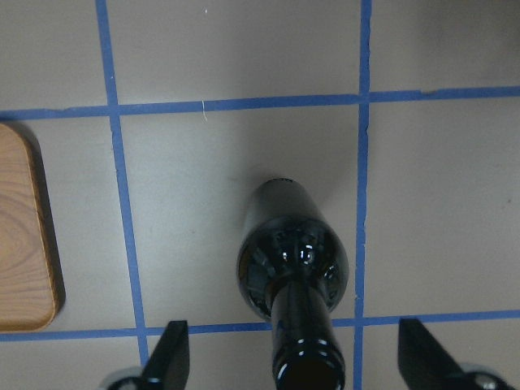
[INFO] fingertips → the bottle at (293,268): 53 millimeters.
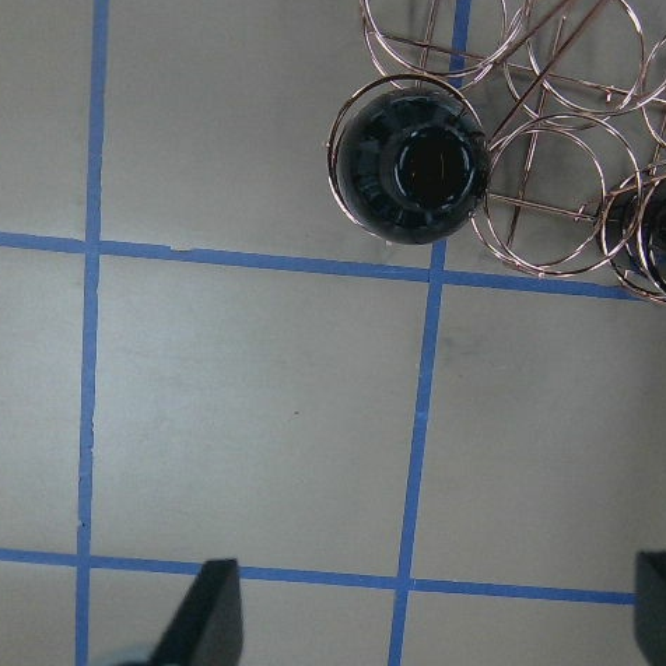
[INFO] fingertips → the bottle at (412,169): 116 millimeters.
